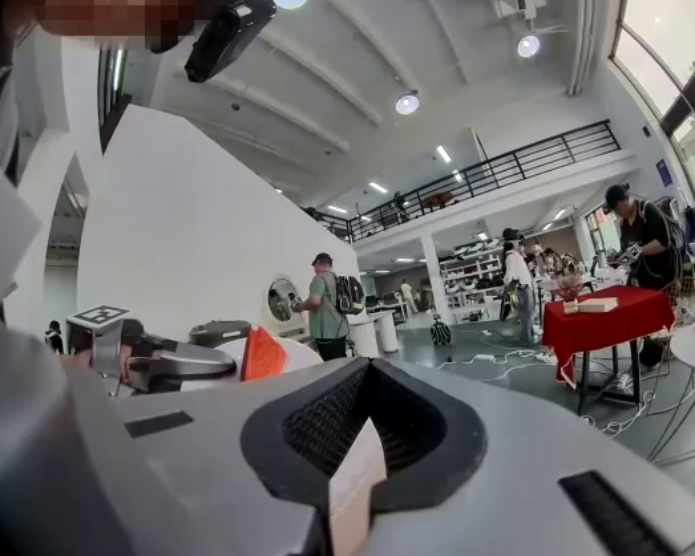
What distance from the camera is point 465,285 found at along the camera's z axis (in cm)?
411.2

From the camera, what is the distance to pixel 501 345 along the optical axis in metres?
2.286

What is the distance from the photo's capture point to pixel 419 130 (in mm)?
4587

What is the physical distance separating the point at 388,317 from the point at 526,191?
3859mm

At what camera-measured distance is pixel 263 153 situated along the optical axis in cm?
565.6

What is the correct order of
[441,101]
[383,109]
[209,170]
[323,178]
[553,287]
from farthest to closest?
[323,178] → [383,109] → [441,101] → [209,170] → [553,287]

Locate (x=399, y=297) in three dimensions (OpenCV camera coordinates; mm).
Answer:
(2110, 838, 7978)

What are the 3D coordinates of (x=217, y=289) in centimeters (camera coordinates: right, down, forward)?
(-142.1, 15.1, 202.3)

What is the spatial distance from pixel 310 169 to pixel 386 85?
3986 millimetres

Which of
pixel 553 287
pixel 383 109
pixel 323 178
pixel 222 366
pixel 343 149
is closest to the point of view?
pixel 222 366

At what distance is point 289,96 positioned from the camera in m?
3.946

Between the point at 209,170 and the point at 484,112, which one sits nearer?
the point at 209,170

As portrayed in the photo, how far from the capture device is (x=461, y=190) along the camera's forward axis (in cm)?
413.0

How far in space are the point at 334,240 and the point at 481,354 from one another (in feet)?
9.967

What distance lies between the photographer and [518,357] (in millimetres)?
1778

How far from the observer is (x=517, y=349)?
6.449 ft

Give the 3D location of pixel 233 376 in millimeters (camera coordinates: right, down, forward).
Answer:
(-122, 105, 193)

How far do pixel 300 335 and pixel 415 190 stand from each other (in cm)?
450.5

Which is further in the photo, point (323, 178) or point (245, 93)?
point (323, 178)

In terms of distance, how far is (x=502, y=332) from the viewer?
9.041 ft

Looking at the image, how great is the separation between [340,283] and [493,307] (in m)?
4.333

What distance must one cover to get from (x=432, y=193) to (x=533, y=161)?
2607 millimetres

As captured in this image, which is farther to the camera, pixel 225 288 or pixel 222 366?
pixel 225 288
